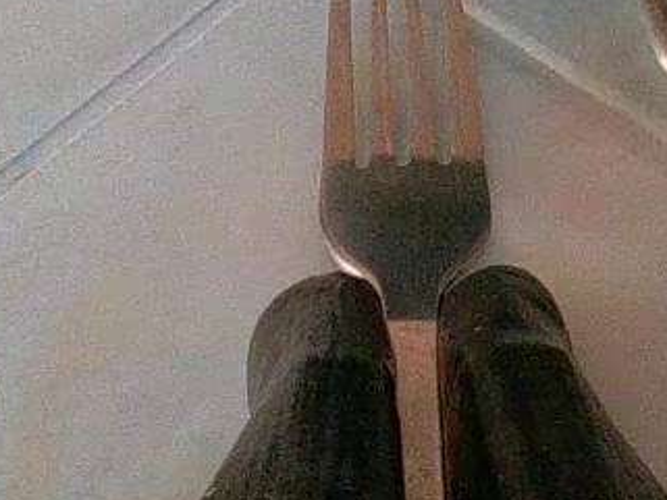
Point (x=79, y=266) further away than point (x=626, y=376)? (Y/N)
Y
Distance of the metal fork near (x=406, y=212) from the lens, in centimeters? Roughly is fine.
roughly 12 cm
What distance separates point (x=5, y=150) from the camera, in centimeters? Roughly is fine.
roughly 14 cm
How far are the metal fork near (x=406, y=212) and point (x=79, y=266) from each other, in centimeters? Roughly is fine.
roughly 5 cm
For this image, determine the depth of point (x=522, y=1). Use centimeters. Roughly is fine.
roughly 13 cm
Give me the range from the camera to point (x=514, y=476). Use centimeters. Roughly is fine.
roughly 6 cm
